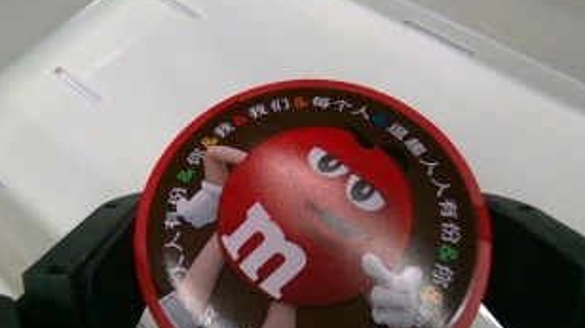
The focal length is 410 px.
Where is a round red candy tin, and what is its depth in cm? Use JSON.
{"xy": [312, 228], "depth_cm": 7.6}
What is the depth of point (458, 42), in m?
0.182
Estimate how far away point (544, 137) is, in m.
0.161
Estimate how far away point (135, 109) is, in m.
0.182
